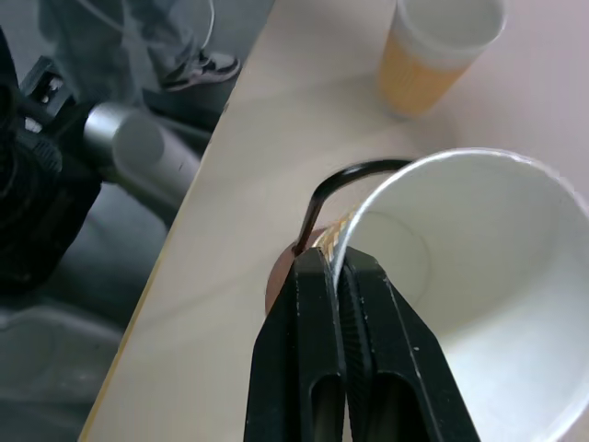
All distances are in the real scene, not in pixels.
| measured distance the point at (247, 214) to the point at (465, 60) | 179 millimeters. |
| measured depth of the point at (209, 82) | 1071 millimeters. |
| nearer of the point at (279, 115) and the point at (398, 341) | The point at (398, 341). |
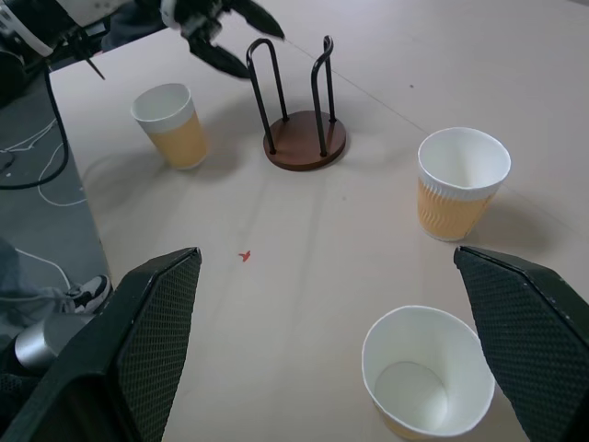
| measured distance the point at (271, 254) to the point at (177, 130) | 182 millimeters. |
| measured depth of the point at (274, 216) | 389 millimeters. |
| nearer of the point at (177, 130) and the point at (248, 290) | The point at (248, 290). |
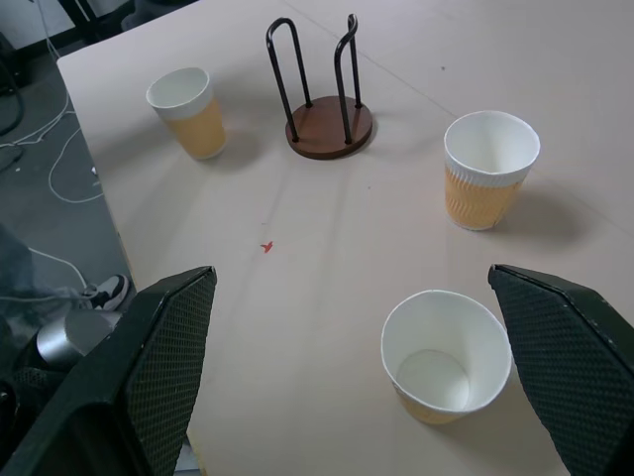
| measured distance the point at (362, 422) to the point at (533, 347) | 225 millimeters. |
| measured depth of the point at (243, 462) | 279 millimeters. |
| nearer of the point at (359, 334) and the point at (375, 462) | The point at (375, 462). |
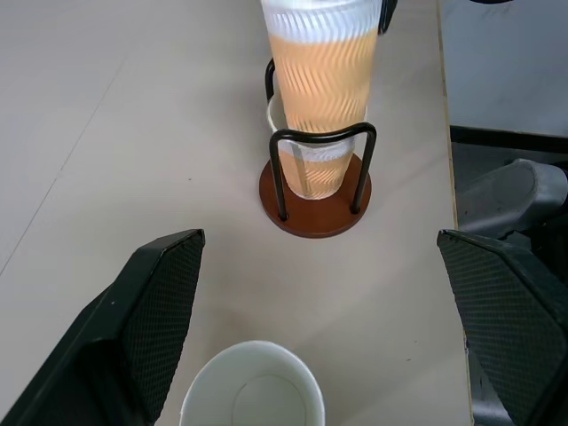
| measured distance the point at (257, 242) to the point at (390, 208) | 124 millimeters. |
| measured depth of the point at (257, 242) | 313 millimeters. |
| nearer of the point at (340, 62) and the point at (390, 208) | The point at (340, 62). |
